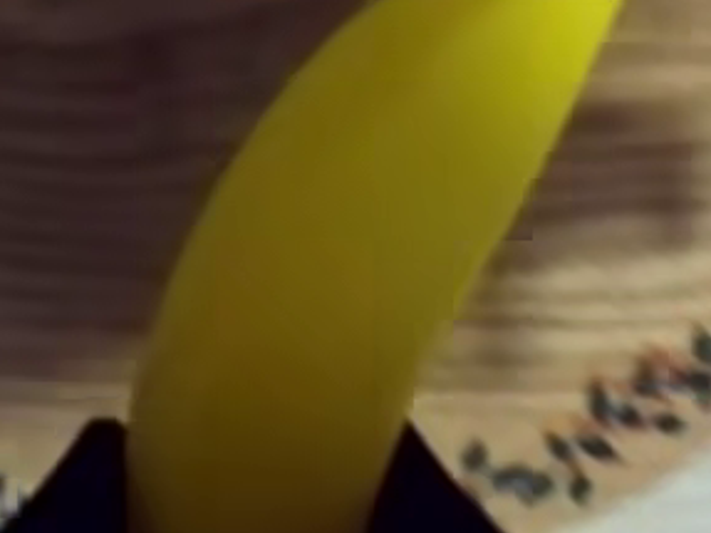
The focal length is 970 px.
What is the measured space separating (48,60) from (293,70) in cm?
3.9

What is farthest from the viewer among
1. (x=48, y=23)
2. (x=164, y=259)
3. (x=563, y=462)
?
(x=563, y=462)

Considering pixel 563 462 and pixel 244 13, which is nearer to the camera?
pixel 244 13

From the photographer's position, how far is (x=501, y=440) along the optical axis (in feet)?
0.61

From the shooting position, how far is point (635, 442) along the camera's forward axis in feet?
0.62

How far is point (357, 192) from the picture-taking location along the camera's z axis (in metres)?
0.10

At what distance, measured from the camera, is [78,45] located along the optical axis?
141mm

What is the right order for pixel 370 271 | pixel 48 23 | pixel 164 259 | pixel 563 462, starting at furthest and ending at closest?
pixel 563 462
pixel 164 259
pixel 48 23
pixel 370 271

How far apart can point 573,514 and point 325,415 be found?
0.382 ft

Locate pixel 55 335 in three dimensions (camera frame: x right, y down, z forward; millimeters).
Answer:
(-52, 12, 161)

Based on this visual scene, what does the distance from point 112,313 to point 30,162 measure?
30mm

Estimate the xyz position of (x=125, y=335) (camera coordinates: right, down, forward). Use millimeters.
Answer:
(-40, 12, 164)

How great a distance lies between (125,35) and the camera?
0.14 metres

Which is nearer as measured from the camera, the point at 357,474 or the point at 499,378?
the point at 357,474

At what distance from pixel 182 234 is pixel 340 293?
0.07 meters

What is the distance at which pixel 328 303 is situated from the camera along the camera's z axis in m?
0.10

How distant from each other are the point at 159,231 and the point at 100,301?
16 mm

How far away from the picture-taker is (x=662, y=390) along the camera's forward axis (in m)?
0.19

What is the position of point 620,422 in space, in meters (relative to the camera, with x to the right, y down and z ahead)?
(0.054, 0.031, 0.188)

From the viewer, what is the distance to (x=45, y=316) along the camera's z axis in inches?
6.28

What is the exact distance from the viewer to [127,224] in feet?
0.51

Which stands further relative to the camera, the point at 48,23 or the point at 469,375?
the point at 469,375

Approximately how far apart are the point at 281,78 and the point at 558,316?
68mm
